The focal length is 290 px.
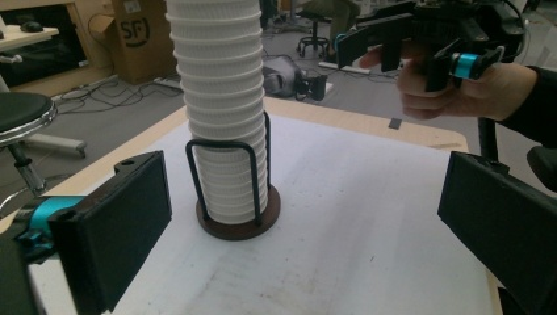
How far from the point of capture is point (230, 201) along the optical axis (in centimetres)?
31.6

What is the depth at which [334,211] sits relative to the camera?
371 mm

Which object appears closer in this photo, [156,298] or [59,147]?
[156,298]

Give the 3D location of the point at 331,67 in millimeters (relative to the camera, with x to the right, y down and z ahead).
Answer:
(519, -879, 2790)

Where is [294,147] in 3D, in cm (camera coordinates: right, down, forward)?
(2.8, -1.7, 49.5)

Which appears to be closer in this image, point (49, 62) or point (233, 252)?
point (233, 252)

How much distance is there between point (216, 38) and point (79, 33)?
270.1 centimetres

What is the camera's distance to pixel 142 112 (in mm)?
1999

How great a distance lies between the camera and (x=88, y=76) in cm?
241.4

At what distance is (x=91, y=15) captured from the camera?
2267 millimetres

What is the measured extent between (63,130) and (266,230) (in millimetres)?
1990

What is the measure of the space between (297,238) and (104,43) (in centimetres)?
274.5

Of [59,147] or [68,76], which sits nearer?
[59,147]

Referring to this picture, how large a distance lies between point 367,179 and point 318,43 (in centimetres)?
305.3

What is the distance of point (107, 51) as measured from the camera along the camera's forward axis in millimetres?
2451

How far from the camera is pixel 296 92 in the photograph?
82.94 inches

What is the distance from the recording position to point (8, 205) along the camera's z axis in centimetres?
122.6
